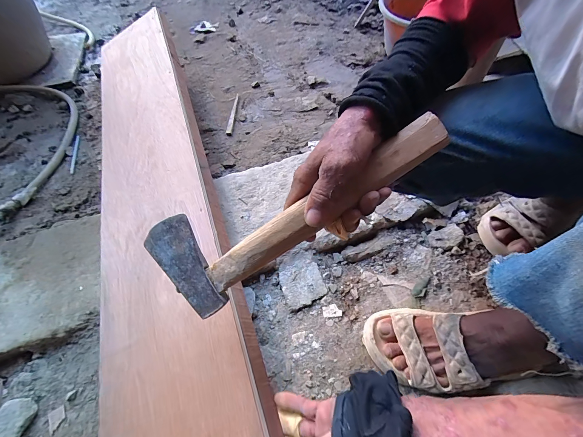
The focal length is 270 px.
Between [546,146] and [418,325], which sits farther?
[418,325]

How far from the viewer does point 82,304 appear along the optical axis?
48.6 centimetres

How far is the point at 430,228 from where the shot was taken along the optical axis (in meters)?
0.546

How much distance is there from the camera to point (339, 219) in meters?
0.290

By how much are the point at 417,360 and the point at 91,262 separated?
608 millimetres

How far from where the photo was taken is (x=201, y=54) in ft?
3.644

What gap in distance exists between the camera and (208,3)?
1356 mm

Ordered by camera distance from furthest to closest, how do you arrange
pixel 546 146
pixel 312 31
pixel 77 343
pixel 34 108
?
1. pixel 312 31
2. pixel 34 108
3. pixel 77 343
4. pixel 546 146

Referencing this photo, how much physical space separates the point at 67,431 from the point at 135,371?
7.21 inches

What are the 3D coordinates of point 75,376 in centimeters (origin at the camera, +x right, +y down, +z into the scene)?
(-37.2, 27.2, 46.2)

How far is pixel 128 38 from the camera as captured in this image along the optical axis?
907 mm

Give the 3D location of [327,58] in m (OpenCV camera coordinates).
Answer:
(0.140, -0.627, 1.053)

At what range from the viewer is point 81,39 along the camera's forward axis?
4.150 ft

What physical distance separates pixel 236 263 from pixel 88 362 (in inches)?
15.73

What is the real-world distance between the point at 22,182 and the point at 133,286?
0.601 meters

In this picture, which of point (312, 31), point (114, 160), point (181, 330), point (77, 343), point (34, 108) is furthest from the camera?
point (312, 31)

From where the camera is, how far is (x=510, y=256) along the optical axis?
227 millimetres

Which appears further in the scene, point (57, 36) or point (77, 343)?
point (57, 36)

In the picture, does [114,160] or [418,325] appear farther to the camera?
[114,160]

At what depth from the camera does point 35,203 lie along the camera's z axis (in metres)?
0.694

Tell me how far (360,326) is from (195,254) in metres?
0.313

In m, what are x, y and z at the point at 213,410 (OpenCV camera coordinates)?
(-0.097, 0.236, 0.331)

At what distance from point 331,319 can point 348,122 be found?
33.7 centimetres
